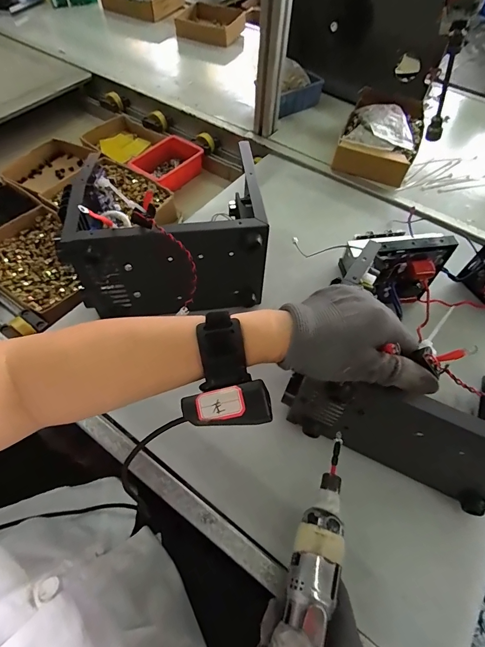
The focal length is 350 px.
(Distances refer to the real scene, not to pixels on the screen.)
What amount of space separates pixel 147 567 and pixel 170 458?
12.0 cm

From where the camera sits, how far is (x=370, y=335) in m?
0.272

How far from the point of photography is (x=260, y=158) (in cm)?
74.4

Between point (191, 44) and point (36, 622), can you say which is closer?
point (36, 622)

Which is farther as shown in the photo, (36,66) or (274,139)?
(36,66)

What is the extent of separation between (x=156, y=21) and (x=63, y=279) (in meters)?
1.046

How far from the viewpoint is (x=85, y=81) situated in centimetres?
90.8

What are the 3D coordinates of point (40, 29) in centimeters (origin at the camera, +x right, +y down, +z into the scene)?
(-66.0, -96.1, 114.9)

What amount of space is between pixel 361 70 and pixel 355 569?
1002 millimetres

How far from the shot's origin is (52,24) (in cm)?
115.3

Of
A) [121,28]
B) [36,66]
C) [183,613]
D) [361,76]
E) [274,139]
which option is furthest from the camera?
[121,28]

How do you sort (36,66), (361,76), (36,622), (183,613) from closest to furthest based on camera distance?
(36,622) < (183,613) < (361,76) < (36,66)

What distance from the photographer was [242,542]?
353 millimetres

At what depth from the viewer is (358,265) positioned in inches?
14.86

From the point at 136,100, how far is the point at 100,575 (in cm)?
100.1

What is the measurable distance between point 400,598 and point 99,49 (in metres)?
1.459

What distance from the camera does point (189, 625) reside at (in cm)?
37.1

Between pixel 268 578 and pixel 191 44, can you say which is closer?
pixel 268 578

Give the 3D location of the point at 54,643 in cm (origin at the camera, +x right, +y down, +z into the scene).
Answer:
(-11.2, 18.9, 20.8)

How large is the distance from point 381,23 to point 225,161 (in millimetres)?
446

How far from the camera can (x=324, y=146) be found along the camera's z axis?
29.04 inches

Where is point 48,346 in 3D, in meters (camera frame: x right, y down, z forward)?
(-0.145, 0.017, 0.263)

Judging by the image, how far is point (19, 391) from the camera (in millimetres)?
252
